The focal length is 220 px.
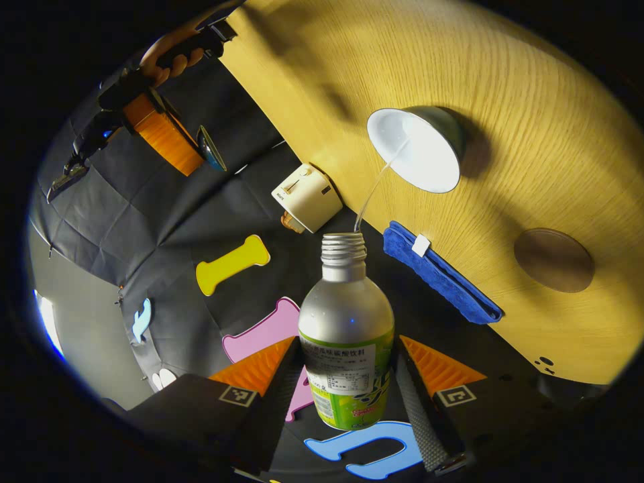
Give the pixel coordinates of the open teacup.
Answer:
(419, 149)

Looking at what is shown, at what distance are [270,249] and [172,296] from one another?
0.490 m

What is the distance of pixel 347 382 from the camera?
0.090 metres

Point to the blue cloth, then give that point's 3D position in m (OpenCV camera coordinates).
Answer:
(439, 272), at (0.197, 0.059, 0.328)

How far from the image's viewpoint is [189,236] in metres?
0.937

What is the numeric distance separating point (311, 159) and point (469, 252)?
1.553 ft

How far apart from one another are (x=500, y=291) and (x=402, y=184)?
0.211 metres

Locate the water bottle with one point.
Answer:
(347,329)

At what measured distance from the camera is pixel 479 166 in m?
0.113

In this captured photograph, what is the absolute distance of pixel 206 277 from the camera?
0.710m

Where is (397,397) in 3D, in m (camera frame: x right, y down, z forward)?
(0.128, 0.338, 0.291)

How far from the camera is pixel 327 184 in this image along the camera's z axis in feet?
1.929

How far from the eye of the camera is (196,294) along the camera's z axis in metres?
0.654

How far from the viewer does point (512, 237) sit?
0.132 m

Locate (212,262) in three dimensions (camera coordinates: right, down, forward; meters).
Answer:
(-0.416, 0.086, 0.742)

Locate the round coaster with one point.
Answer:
(553,259)

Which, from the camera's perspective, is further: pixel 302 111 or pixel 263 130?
pixel 263 130

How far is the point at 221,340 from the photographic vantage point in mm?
517

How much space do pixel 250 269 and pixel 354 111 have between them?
1.925ft

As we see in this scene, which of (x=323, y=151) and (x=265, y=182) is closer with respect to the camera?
(x=323, y=151)

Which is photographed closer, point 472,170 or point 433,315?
point 472,170
